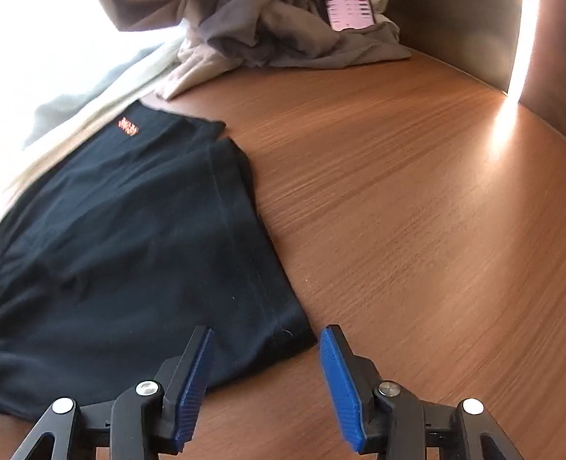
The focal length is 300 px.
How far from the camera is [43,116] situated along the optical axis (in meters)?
0.39

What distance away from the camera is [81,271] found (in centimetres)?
19.6

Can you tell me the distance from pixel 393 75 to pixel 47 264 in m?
0.42

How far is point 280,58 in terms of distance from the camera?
0.34 meters

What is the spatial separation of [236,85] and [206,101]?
4.5 centimetres

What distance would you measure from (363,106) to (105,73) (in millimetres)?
448

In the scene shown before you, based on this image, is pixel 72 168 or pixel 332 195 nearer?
pixel 332 195

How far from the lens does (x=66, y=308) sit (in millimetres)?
184

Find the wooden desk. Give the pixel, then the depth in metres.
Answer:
[431, 219], 0.185 metres

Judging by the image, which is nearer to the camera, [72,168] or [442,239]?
[442,239]

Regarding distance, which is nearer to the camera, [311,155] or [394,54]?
[311,155]

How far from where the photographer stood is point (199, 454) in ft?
0.40

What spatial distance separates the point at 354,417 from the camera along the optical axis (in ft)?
0.22

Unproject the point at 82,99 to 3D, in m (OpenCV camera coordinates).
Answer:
(-0.362, -0.250, 0.416)

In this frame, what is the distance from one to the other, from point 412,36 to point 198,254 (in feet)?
1.41

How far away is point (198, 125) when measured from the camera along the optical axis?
293 mm

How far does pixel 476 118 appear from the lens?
0.24 metres

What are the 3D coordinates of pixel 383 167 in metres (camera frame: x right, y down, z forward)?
(0.078, -0.050, 0.220)
